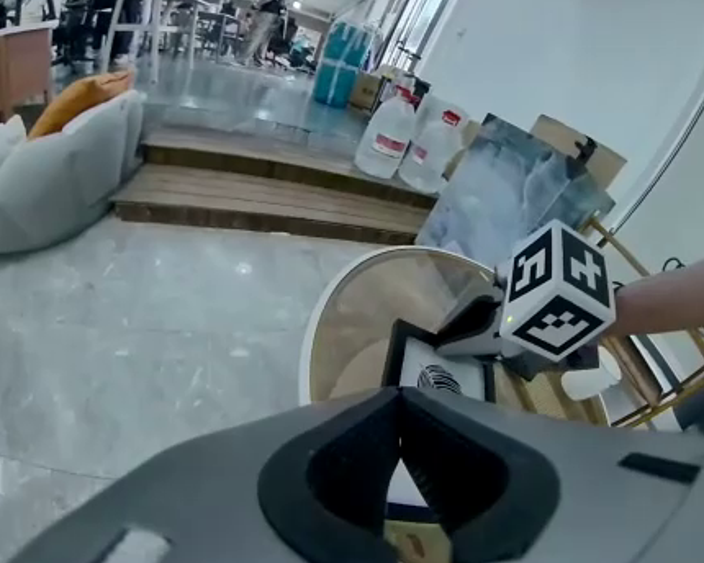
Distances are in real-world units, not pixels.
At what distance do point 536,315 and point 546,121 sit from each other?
154.8 centimetres

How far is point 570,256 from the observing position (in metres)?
0.135

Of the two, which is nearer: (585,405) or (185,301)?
(585,405)

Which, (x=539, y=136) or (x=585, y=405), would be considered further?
(x=539, y=136)

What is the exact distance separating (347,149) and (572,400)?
1.689 metres

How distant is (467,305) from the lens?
0.265m

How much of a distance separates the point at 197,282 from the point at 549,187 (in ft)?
3.972

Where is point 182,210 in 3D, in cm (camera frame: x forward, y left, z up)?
(89.6, 68.4, 27.1)

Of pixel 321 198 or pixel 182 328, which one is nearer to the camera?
pixel 182 328

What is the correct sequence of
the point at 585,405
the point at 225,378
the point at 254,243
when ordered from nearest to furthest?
the point at 585,405 < the point at 225,378 < the point at 254,243

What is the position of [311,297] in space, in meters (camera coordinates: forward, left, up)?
(0.915, 0.147, -0.057)

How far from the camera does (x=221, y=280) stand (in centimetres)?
83.8

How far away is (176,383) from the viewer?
0.577 meters

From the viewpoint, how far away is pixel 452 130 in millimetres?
1270

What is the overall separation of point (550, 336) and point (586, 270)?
56 millimetres

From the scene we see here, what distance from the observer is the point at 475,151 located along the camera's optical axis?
885mm

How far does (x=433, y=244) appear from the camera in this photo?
1.158 metres

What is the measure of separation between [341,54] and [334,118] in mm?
884

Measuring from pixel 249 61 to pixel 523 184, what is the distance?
14.217 feet

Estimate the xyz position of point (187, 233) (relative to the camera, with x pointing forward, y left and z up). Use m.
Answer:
(0.922, 0.667, 0.184)

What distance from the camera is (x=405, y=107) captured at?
1.156 m

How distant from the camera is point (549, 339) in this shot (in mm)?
149

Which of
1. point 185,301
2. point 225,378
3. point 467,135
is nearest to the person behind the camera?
point 225,378
